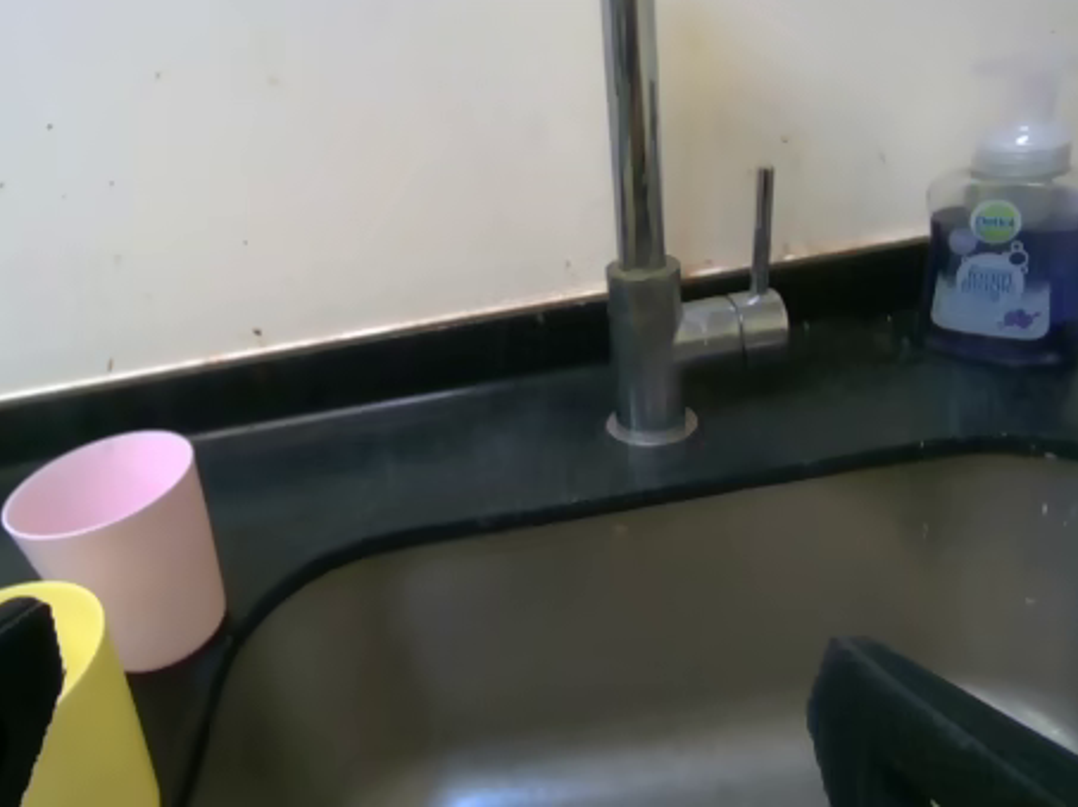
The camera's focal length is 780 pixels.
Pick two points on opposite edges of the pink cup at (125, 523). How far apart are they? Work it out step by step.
Real span ~ 10.1 cm
Opposite edges: (72, 452), (211, 637)
Span in the image = sqrt((211 - 72)**2 + (637 - 452)**2) = 231 px
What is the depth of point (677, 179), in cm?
46.7
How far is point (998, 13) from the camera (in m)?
0.43
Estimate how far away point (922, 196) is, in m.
0.48
